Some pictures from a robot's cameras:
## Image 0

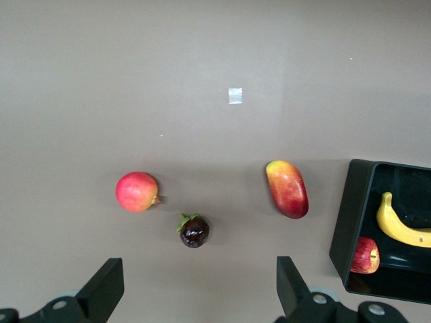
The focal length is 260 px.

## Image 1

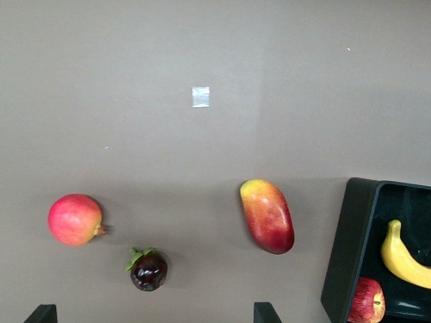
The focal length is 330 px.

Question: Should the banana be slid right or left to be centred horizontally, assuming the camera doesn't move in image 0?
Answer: Left

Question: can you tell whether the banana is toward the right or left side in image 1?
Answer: Right

